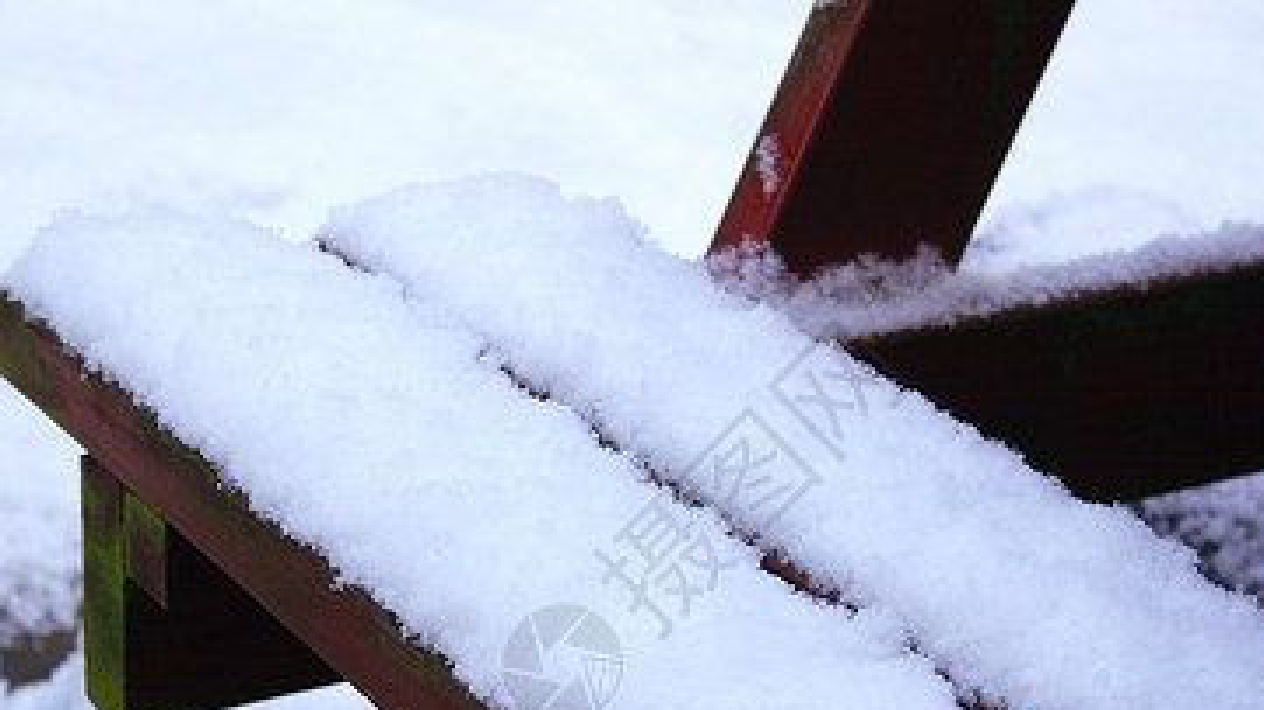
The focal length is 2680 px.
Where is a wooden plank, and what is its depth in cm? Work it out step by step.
Position in the image: (173, 620)
Opposite edges: (82, 466), (246, 701)
Size in pixels = √((246 − 82)² + (701 − 466)²) = 287 px
Physical size ≈ 10.5 cm
Distance = focal length × physical size ÷ size in pixels = 2680 × 10.5 ÷ 287 = 98.0 cm
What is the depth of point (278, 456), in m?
0.850
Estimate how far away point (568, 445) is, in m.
0.838
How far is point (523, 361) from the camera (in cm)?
87.8
